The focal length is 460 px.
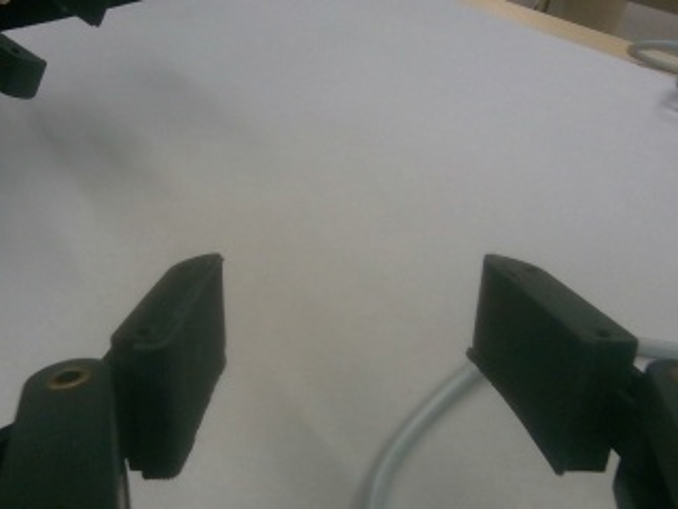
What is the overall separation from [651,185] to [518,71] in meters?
0.141

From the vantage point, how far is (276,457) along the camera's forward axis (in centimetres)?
16.2

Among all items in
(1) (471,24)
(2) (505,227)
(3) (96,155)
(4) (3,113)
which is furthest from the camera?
(1) (471,24)

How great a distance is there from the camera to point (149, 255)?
223 mm

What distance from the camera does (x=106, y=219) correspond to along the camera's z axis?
0.239 metres

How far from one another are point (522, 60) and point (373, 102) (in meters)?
0.138

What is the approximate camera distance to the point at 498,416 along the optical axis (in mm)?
176

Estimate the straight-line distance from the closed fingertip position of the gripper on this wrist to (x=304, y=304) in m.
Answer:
0.097

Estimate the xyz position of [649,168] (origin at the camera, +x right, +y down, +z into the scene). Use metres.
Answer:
(0.183, -0.051, 0.283)

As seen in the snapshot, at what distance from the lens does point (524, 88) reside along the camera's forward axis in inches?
13.50

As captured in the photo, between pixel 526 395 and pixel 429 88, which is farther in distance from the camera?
pixel 429 88

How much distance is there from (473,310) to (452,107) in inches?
6.77

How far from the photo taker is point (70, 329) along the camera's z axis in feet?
0.631

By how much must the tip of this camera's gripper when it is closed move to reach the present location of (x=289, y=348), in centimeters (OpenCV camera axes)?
(-2.3, 3.3, 7.9)

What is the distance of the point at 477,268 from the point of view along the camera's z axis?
8.89 inches

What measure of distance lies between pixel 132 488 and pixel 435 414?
110mm

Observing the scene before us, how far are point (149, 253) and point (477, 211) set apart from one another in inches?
6.79

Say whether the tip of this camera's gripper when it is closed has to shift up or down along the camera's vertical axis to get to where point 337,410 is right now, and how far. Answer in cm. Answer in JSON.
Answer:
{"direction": "down", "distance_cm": 5.3}

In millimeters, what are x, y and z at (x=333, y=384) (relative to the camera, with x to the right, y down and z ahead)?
(-2, 51, 182)

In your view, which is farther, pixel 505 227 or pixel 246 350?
pixel 505 227

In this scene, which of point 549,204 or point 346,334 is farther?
point 549,204

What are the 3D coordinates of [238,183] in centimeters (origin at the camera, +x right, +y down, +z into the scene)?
(-5.8, -4.1, 26.2)

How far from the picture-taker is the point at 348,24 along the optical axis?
0.409 m

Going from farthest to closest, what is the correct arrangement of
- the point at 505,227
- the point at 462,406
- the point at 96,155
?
the point at 96,155 > the point at 505,227 > the point at 462,406

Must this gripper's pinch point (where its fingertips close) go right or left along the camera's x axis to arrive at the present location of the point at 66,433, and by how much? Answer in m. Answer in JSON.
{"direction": "left", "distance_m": 0.035}

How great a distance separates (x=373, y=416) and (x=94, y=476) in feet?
0.446

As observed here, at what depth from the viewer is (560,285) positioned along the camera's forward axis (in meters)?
0.088
